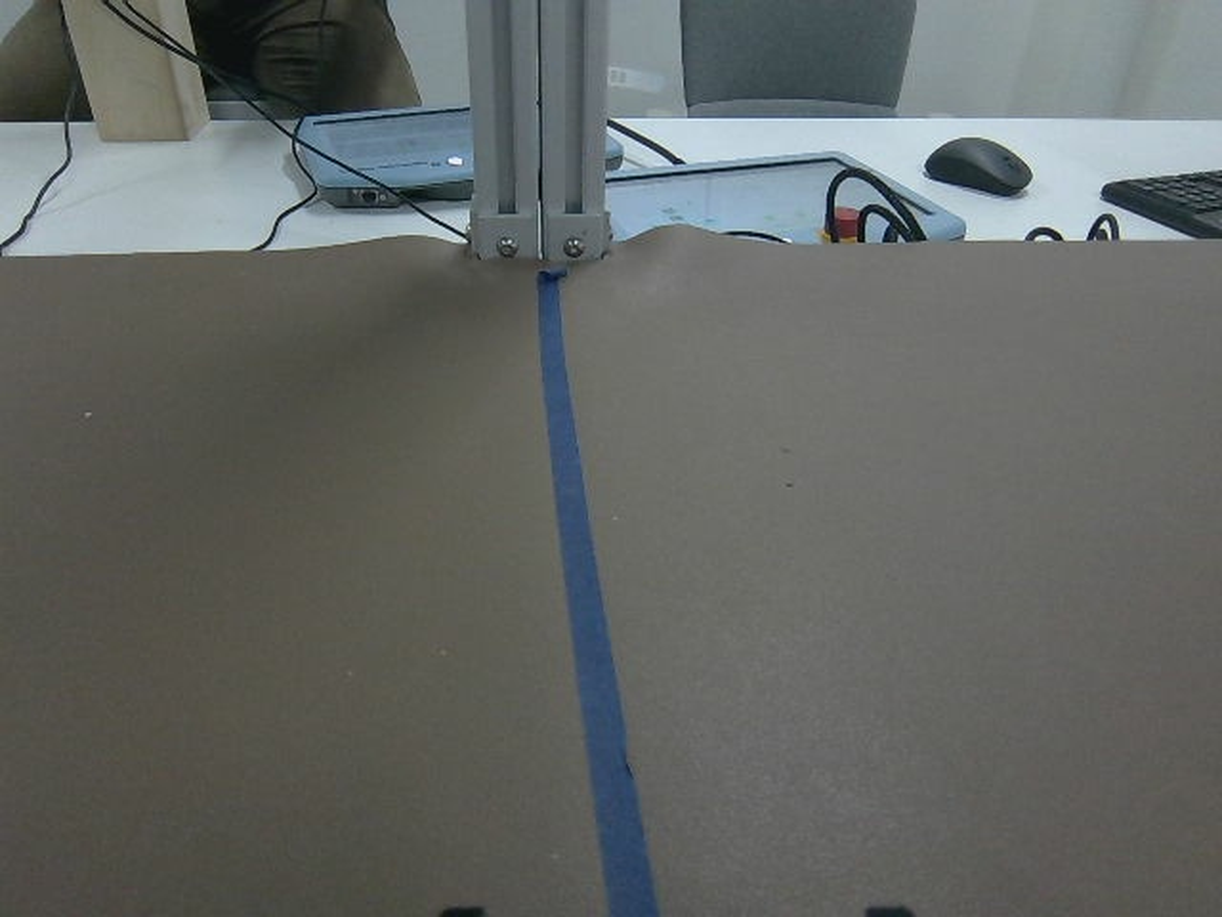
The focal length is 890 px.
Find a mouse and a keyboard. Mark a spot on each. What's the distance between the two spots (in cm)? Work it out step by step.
Mouse: pixel (976, 167), depth ≈ 82.6 cm
Keyboard: pixel (1169, 197), depth ≈ 78.8 cm
Gap across the image ≈ 16.3 cm
Depth gap = 82.6 − 78.8 = 3.8 cm
Total distance = √(gap across the image² + depth gap²) = √(16.3² + 3.8²) = 16.7 cm
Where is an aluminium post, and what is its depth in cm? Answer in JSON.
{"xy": [550, 123], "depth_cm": 40.3}
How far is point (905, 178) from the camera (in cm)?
84.8
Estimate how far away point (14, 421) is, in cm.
31.6
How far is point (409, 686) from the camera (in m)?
0.22
